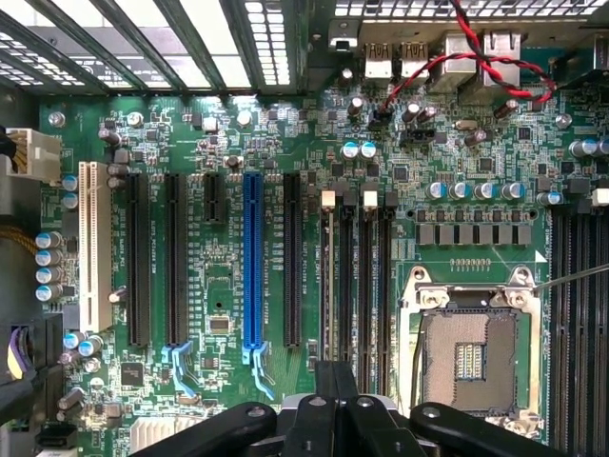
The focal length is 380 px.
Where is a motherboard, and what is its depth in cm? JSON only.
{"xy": [244, 240], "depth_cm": 19.7}
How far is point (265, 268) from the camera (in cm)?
20.2
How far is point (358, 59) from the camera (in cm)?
19.3
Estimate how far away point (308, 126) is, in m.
0.201
